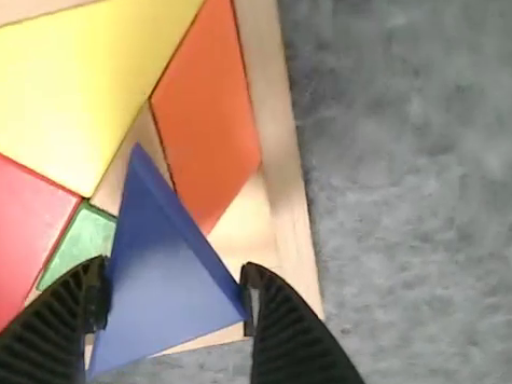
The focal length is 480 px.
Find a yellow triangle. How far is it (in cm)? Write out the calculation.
Location: (51, 91)
Endpoints: (34, 18), (81, 194)
Apparent span = sqrt((81 - 34)^2 + (194 - 18)^2) = 182 px
True span ≈ 4.9 cm
Depth = focal length * true span / apparent span = 480 * 4.9 / 182 = 12.9 cm
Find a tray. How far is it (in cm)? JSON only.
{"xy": [284, 155], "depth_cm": 13.9}
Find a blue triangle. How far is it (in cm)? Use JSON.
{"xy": [158, 273], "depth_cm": 11.7}
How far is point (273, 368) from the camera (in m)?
0.093
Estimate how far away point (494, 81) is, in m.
0.134
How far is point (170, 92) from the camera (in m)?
0.131
